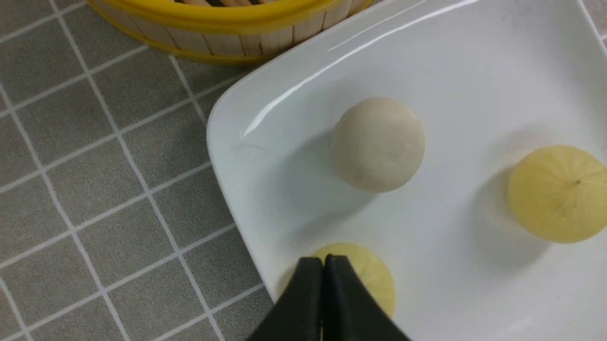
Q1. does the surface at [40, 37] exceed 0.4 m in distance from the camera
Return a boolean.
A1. false

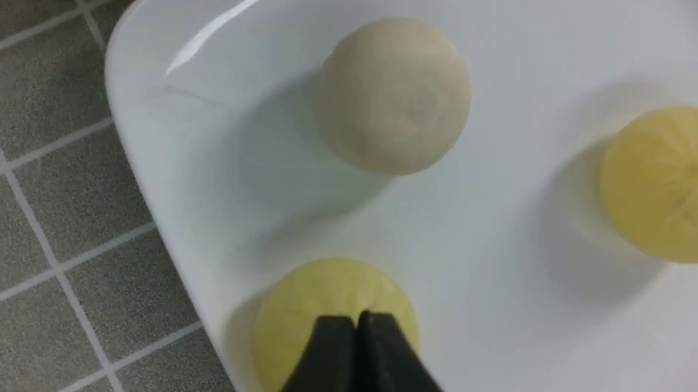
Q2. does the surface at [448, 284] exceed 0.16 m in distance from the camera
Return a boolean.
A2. true

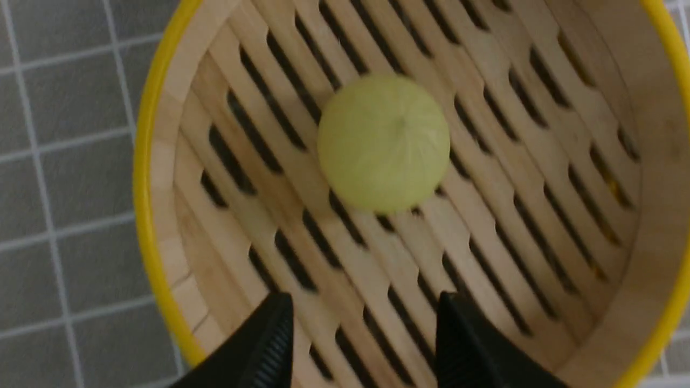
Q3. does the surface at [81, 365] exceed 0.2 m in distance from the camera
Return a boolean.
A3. true

